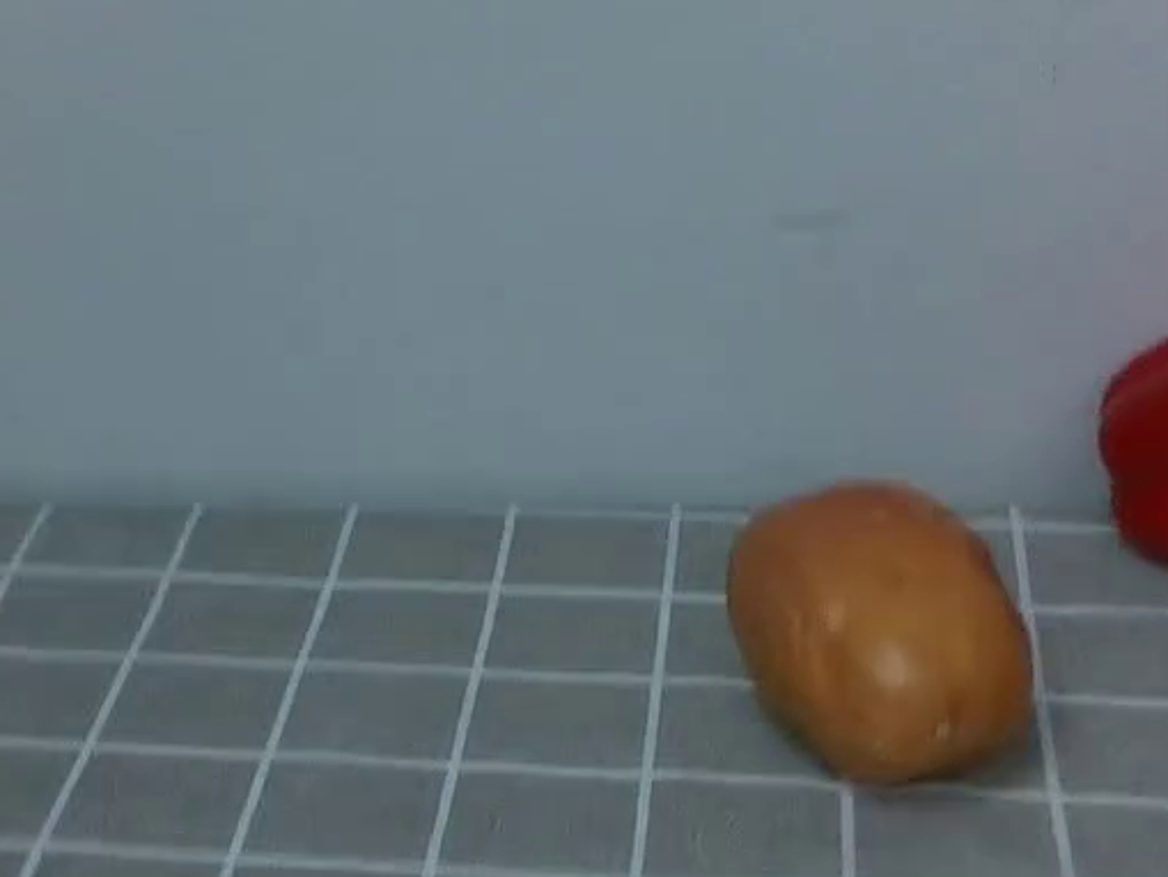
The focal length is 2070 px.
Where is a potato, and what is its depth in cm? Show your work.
Pixel: (880, 632)
Opposite edges: (824, 493), (936, 774)
Span in the image = sqrt((936 - 824)**2 + (774 - 493)**2) = 302 px
Actual span ~ 7.2 cm
Depth = focal length * actual span / span in the image = 2070 * 7.2 / 302 = 49.4 cm
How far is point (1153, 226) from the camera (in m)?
0.545
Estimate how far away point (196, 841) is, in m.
0.491
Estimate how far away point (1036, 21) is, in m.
0.518
